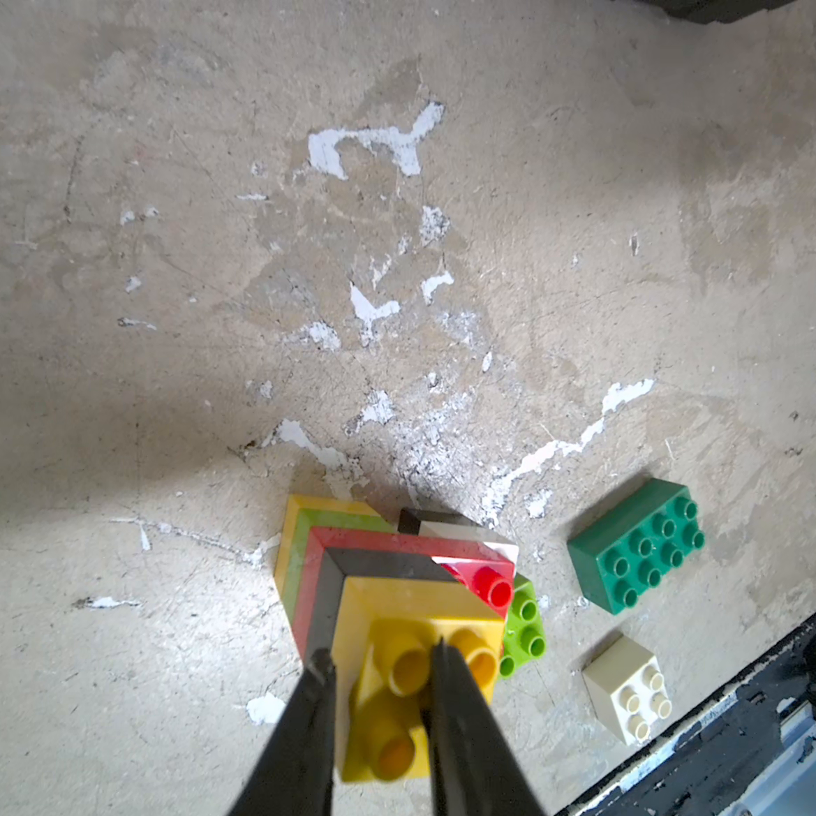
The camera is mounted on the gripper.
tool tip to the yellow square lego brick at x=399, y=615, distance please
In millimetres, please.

14 mm

